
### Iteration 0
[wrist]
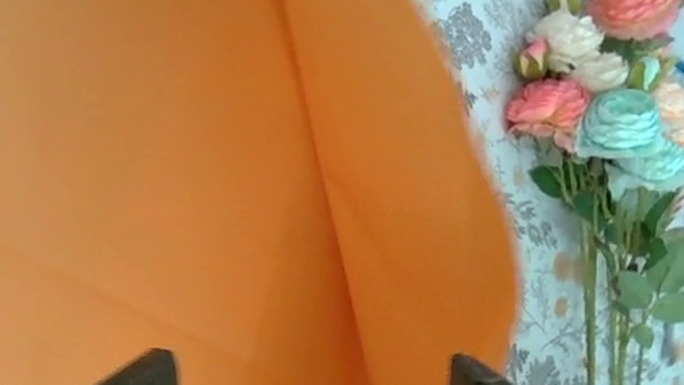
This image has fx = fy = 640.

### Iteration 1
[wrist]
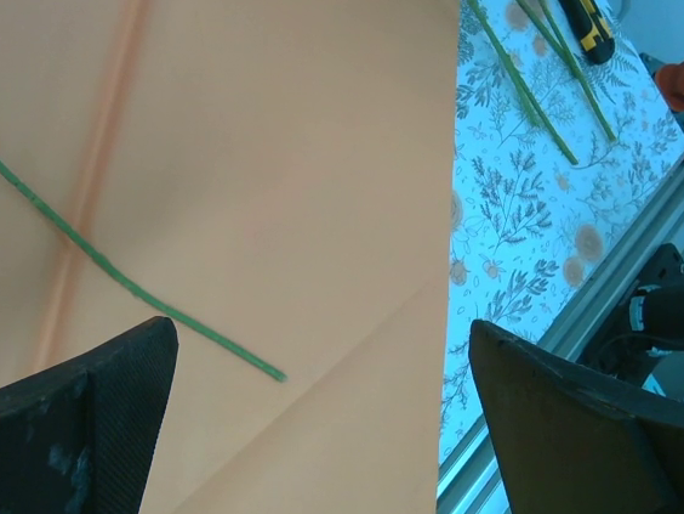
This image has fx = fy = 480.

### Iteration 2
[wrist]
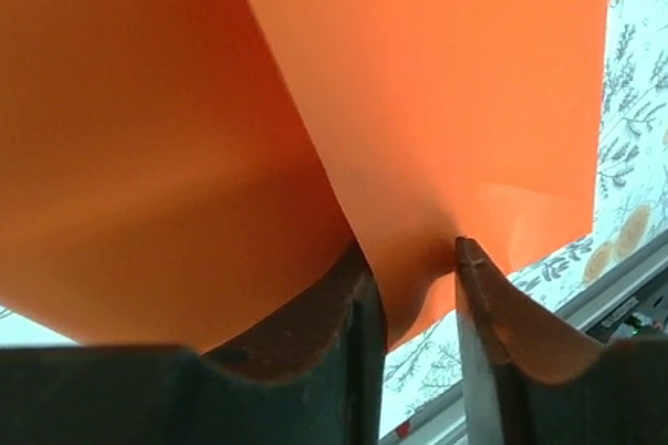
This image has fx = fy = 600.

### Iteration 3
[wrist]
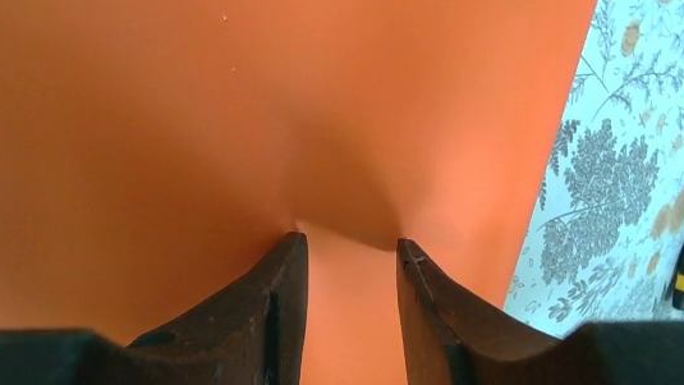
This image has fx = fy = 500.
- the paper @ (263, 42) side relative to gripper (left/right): left
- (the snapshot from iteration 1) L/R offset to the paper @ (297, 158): left 1.8 cm
